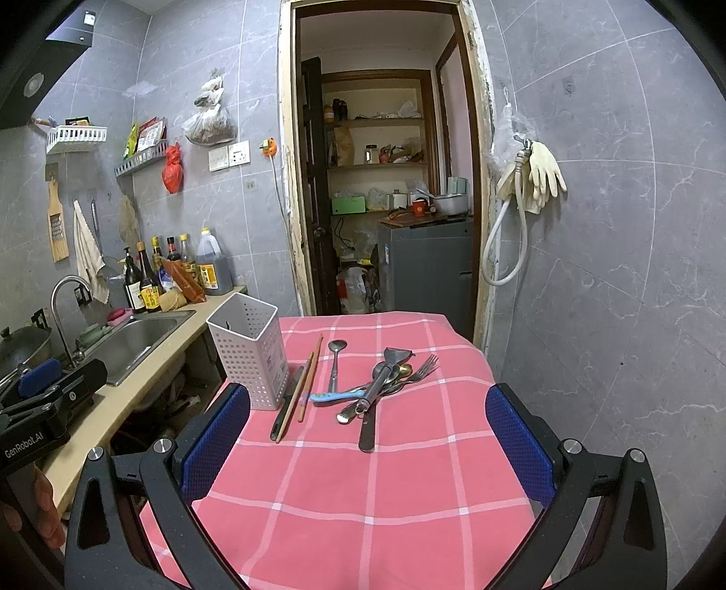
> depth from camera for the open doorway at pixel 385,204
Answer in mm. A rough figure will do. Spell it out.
two thousand seventy-five millimetres
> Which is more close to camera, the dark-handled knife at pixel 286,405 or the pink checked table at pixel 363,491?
the pink checked table
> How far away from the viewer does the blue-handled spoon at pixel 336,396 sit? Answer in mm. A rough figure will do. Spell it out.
four hundred twenty-two millimetres
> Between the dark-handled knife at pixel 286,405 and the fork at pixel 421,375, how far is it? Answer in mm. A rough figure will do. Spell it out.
two hundred twenty-seven millimetres
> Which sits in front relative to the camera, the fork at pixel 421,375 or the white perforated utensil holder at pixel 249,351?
the white perforated utensil holder
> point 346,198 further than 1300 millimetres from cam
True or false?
true
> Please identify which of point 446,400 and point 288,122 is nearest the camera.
point 446,400
